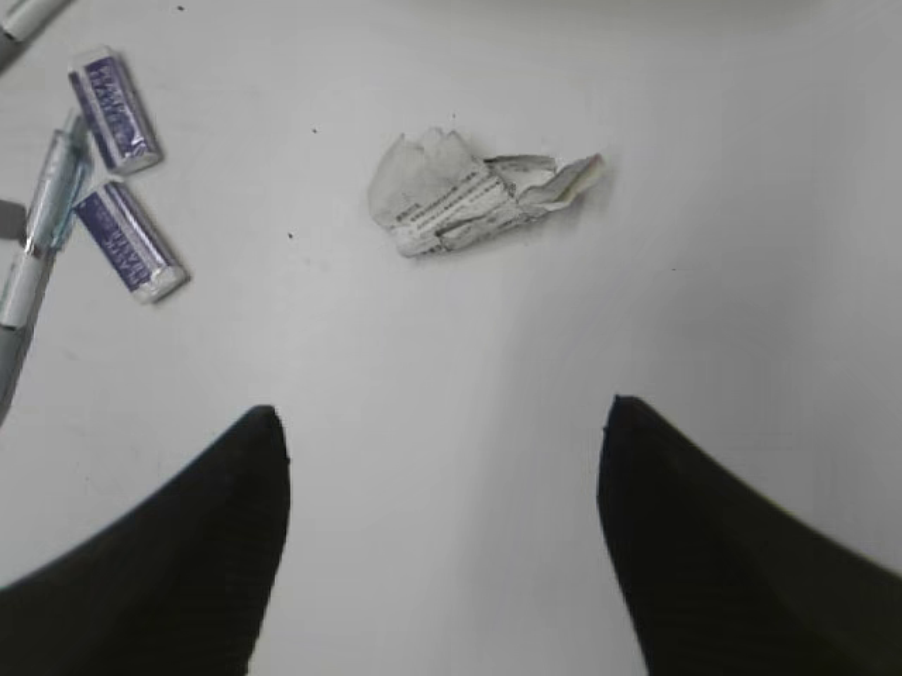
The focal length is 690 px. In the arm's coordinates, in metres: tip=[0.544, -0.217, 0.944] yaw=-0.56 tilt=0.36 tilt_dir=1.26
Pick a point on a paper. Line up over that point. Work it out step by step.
Paper: at (440, 197)
Where the gripper would land: (477, 343)
Error right in the picture ≈ -0.015 m
Error up in the picture ≈ 0.059 m
Picture right, in the arm's axes = (cos(yaw), sin(yaw)) = (cos(-0.56), sin(-0.56)) = (0.847, -0.531)
Picture up, in the arm's axes = (-sin(yaw), cos(yaw)) = (0.531, 0.847)
Move = error right × picture right + error up × picture up = -0.015 × (0.847, -0.531) + 0.059 × (0.531, 0.847) = (0.019, 0.058) m
Goal = tip + move = (0.544, -0.217) + (0.019, 0.058) = (0.563, -0.159) m
Distance to move = √(0.019² + 0.058²) = 0.061 m
Already lined up (within 0.02 m)? 0.061 ≥ 0.02, so no
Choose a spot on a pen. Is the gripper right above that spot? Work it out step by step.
Pen: at (48, 226)
Where the gripper would land: (477, 343)
Error right in the picture ≈ -0.179 m
Error up in the picture ≈ 0.050 m
Picture right, in the arm's axes = (cos(yaw), sin(yaw)) = (cos(-0.56), sin(-0.56)) = (0.847, -0.531)
Picture up, in the arm's axes = (-sin(yaw), cos(yaw)) = (0.531, 0.847)
Move = error right × picture right + error up × picture up = -0.179 × (0.847, -0.531) + 0.050 × (0.531, 0.847) = (-0.125, 0.137) m
Goal = tip + move = (0.544, -0.217) + (-0.125, 0.137) = (0.419, -0.080) m
Distance to move = √((-0.125)² + 0.137²) = 0.185 m
Lined up (within 0.02 m)? 0.185 ≥ 0.02, so no
